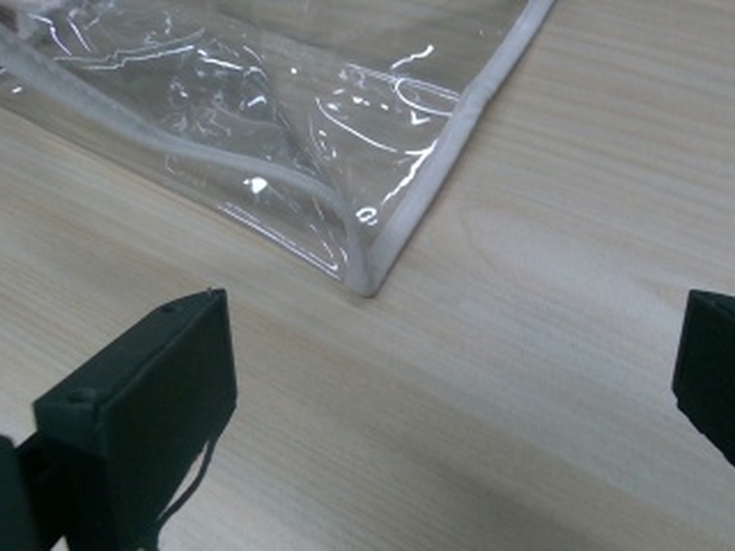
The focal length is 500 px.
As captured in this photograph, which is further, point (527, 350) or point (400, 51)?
point (400, 51)

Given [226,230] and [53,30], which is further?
[53,30]

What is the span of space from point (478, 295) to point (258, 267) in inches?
3.28

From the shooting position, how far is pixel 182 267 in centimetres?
19.9

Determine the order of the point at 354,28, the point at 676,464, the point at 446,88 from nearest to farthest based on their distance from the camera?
the point at 676,464 < the point at 446,88 < the point at 354,28

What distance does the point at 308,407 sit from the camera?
166 millimetres

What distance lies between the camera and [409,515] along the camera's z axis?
0.146 m

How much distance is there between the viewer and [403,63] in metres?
0.234

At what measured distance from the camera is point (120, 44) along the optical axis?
0.266 metres

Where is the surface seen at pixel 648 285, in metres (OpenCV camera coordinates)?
(0.099, 0.004, 0.167)

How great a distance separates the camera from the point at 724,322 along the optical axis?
0.242 feet

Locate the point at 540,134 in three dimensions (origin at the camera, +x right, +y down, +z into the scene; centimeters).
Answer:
(7.3, -5.9, 20.3)

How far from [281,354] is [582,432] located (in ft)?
0.334

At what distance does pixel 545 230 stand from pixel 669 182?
0.178 ft

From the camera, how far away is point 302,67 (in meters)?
0.241

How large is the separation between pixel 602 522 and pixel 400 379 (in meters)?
0.073

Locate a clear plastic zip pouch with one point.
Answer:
(269, 104)

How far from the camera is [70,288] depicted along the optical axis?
202 mm
